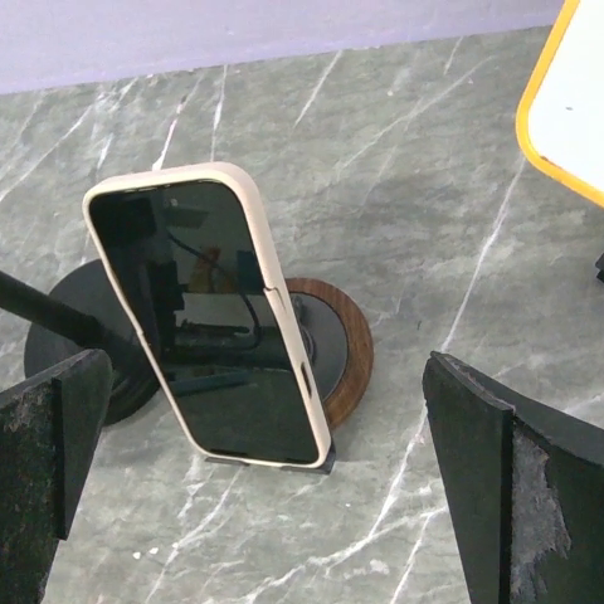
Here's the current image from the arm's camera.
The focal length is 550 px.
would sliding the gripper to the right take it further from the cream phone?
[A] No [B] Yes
[B] Yes
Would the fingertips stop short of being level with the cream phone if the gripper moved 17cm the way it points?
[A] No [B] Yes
[A] No
